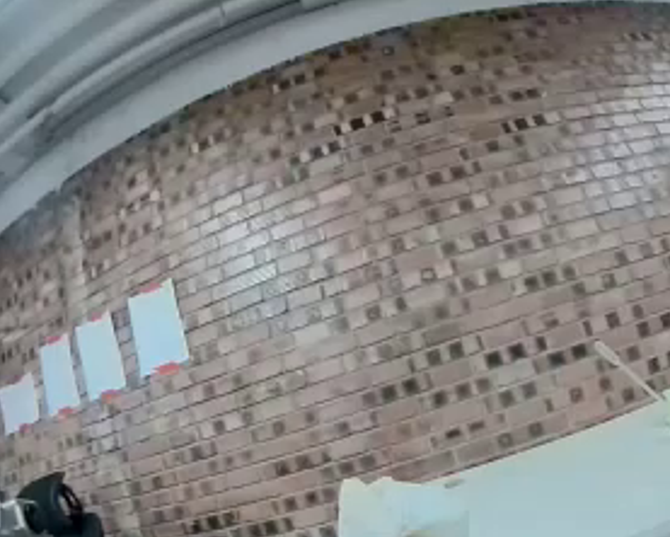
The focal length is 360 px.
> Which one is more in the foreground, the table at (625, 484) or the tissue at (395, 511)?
The tissue.
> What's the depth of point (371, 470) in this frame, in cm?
93.5 centimeters.
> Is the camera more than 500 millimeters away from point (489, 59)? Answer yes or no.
Yes.
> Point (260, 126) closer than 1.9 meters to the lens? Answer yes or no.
Yes.
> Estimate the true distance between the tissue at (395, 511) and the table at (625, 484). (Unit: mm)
661 millimeters.
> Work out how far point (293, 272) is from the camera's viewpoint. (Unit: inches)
46.1 inches.
